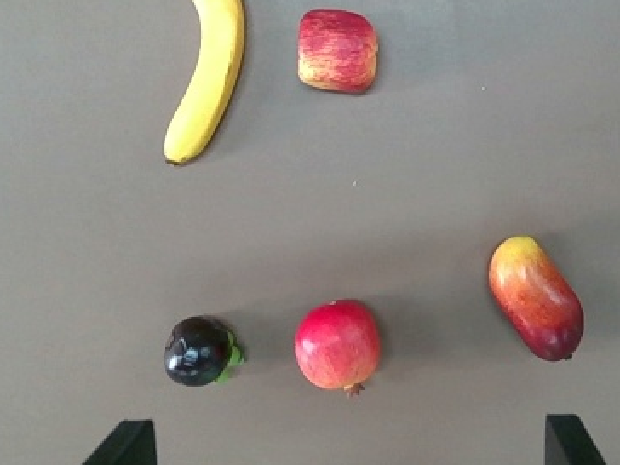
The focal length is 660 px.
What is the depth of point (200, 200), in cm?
62.5
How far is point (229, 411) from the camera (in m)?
0.66
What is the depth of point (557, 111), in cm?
60.7
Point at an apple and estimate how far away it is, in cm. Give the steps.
Location: (338, 50)
Edges: (336, 90), (340, 10)
Size in the image = sqrt((340 - 336)^2 + (90 - 10)^2) = 80 px
Physical size ≈ 6.6 cm
Distance from the camera = focal length * physical size / size in the image = 660 * 6.6 / 80 = 54.5 cm
